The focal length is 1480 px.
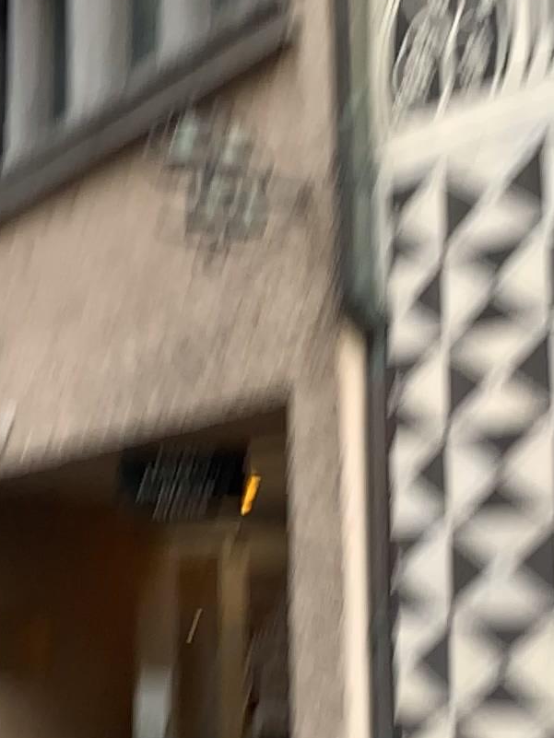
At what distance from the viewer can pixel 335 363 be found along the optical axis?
180 inches

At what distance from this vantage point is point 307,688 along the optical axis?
4.59 m

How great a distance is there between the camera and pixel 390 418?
438 centimetres

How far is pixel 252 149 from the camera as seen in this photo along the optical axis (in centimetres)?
498

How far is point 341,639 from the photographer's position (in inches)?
175

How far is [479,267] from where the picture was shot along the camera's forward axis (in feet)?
13.7

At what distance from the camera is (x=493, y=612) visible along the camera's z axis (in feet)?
13.1
